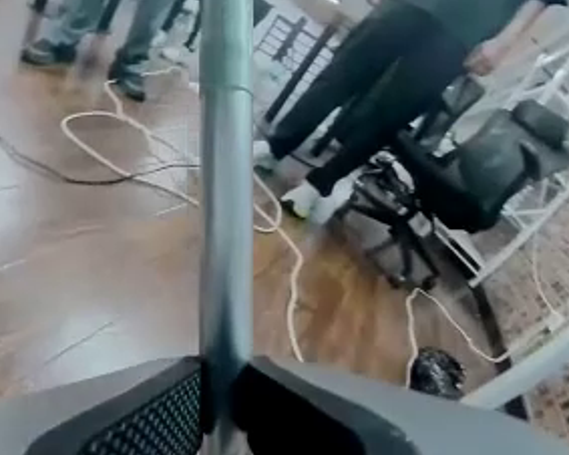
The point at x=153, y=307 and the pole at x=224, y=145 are 0.47 m apart.
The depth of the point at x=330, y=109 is 1.11 m.
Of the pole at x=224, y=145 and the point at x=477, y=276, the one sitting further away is the point at x=477, y=276.
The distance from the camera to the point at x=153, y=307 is 0.48 m.
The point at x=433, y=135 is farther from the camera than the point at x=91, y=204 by 1.46 m.
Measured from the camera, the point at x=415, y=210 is 1.45 m away.
